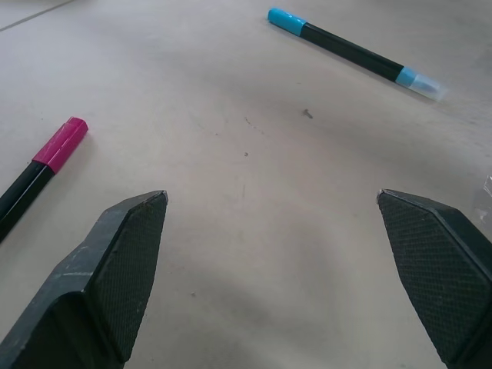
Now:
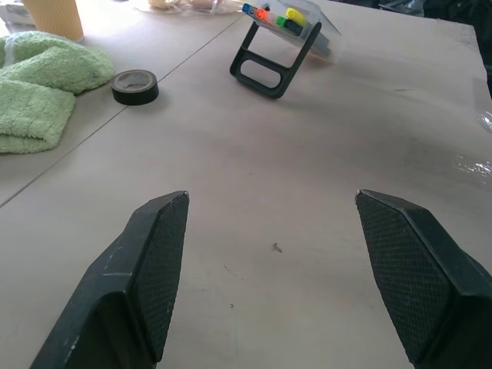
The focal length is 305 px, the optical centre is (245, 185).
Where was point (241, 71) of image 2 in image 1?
out of view
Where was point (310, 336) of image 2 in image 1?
[329, 195]
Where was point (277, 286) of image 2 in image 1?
[300, 144]
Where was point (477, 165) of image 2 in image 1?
out of view
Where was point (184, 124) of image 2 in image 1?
out of view
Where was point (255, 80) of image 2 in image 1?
out of view
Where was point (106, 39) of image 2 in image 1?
out of view
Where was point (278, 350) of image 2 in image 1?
[290, 200]
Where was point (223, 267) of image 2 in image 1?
[244, 117]
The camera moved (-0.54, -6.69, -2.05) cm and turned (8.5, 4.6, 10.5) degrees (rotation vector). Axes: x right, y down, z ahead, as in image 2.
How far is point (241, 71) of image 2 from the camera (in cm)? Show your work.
In image 1: out of view, so can't triangulate
Depth ≈ 37.7 cm
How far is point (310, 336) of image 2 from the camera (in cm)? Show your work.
In image 1: (329, 195)
Lens distortion: small
With the camera's turn undone = (329, 195) rotated by (-8.5, -4.6, -10.5) degrees = (309, 227)
Disparity in y = 227 − 336 = -109 px
Pixels from centre = 227 − 185 = 42 px
Depth = (focal length × move down − pixels from centre × move ahead) / disparity = (305 × (-6.69) − 42 × (-2.05)) / (-109) = (-2040.45 − (-86.1)) / (-109) = -1954.35 / (-109) = 17.9 cm
